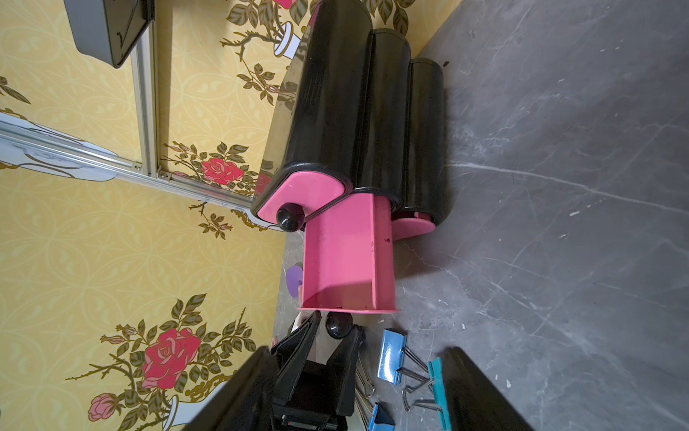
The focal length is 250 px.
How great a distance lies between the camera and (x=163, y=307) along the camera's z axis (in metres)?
0.685

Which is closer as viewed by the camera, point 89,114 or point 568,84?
point 568,84

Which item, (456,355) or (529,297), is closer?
(456,355)

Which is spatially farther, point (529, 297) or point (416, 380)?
point (416, 380)

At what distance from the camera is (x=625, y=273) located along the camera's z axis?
15.4cm

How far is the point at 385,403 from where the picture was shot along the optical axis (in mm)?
294

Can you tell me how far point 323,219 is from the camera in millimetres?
321

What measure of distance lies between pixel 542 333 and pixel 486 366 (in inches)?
2.09

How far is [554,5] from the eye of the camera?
0.240 meters

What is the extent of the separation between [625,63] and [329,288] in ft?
1.036

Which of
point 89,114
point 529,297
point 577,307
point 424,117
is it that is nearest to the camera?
point 577,307

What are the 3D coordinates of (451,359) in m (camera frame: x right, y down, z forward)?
(0.038, 0.047, 0.088)

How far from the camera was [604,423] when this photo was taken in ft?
0.478

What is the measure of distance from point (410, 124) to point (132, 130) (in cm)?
70.3

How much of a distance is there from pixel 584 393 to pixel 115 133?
3.040 feet

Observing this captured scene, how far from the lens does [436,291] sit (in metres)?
0.273

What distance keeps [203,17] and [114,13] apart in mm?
163

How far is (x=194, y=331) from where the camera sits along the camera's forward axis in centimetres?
70.2

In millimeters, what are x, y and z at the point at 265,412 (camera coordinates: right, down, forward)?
(-27, 65, 91)

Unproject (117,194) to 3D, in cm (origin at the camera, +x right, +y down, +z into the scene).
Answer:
(-62.0, -5.3, 72.0)

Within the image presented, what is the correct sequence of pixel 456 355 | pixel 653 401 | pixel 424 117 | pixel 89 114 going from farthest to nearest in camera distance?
pixel 89 114
pixel 424 117
pixel 653 401
pixel 456 355

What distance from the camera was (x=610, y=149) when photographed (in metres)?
0.175

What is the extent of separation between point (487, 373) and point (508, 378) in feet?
0.057
